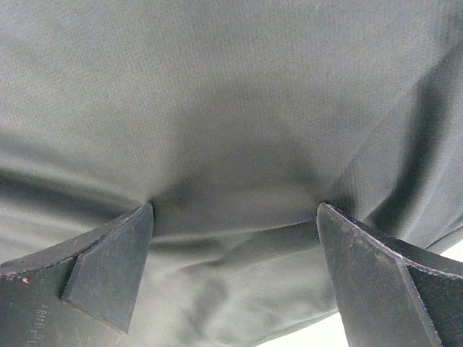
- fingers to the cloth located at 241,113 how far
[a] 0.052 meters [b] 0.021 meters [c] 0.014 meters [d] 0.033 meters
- a
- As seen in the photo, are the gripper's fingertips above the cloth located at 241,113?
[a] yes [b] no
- b
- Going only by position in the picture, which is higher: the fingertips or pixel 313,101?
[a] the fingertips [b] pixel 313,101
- b
